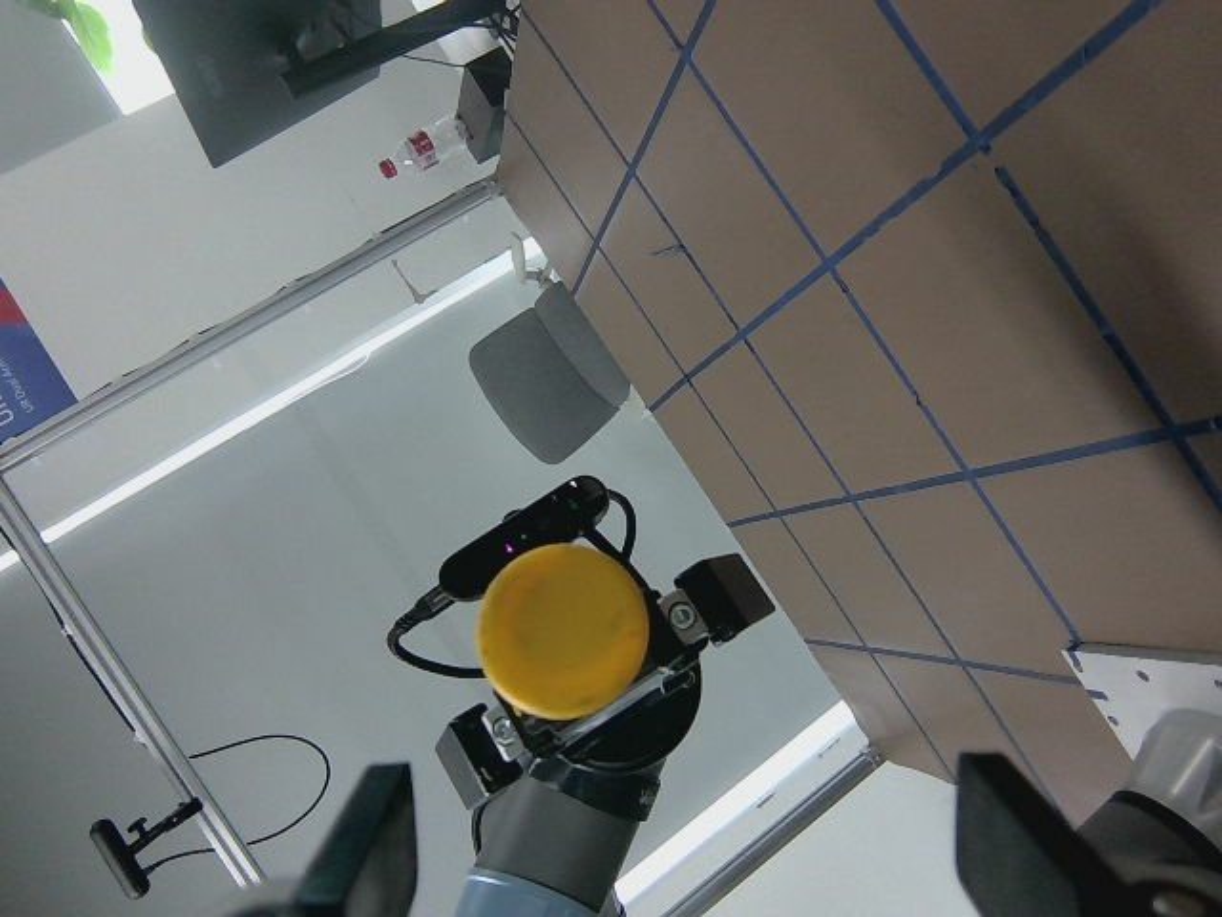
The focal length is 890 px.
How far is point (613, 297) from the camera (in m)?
1.37
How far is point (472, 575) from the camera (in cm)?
40.7
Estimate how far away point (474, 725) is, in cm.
34.3
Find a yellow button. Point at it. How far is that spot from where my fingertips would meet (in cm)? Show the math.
Where the fingertips would meet: pixel (680, 778), depth: about 16.0 cm
Yellow button: pixel (562, 616), depth: about 23.0 cm
Forward = object depth - fingertip depth = 23.0 - 16.0 = 7.0 cm
Right of the fingertips: about -2.5 cm
Down from the fingertips: about -1.7 cm
Total distance = sqrt(forward^2 + right^2 + down^2) = sqrt(7.0^2 + (-2.5)^2 + (-1.7)^2) = 7.6 cm
